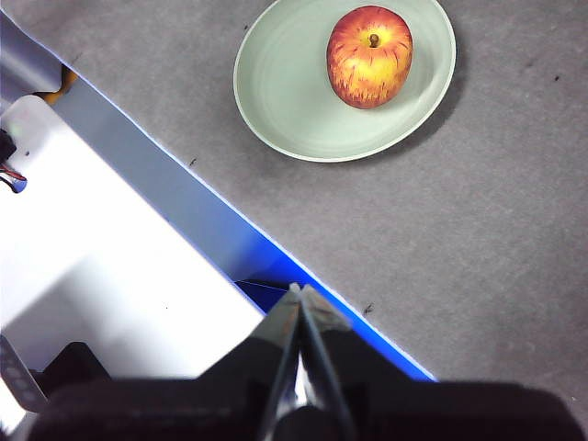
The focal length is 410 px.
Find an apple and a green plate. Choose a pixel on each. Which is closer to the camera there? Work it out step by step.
Apple: pixel (370, 41), depth ~ 32.5 cm
Green plate: pixel (288, 105), depth ~ 40.3 cm
Depths: 32.5 < 40.3
Answer: apple
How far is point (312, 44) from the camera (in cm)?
41.8
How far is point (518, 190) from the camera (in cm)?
32.8
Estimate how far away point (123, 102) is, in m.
0.454
